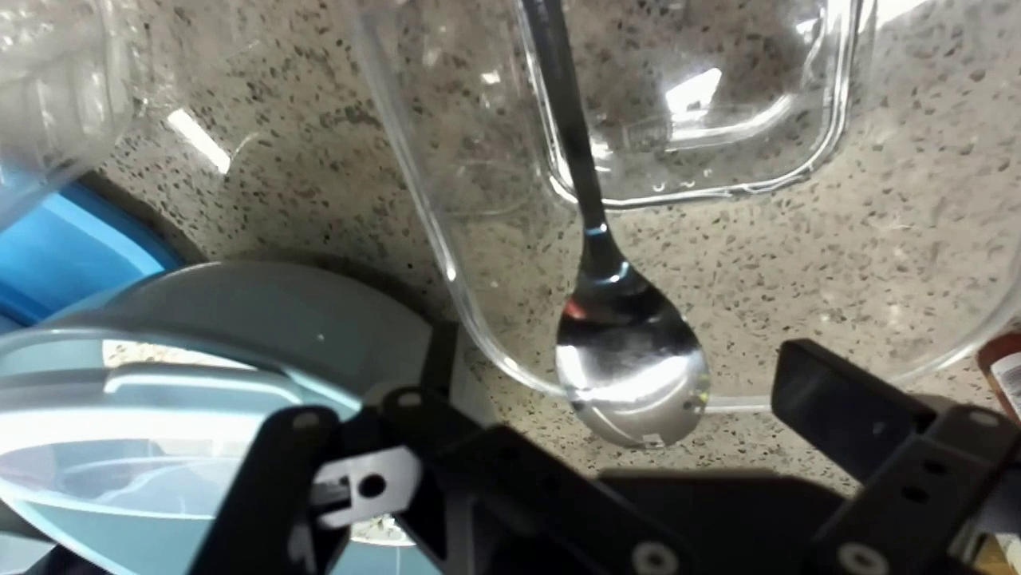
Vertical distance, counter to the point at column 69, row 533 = 9.5cm
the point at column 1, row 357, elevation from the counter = 10.2cm
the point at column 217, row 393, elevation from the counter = 10.6cm
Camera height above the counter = 19.2cm
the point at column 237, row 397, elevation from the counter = 10.5cm
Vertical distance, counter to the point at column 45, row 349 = 10.1cm
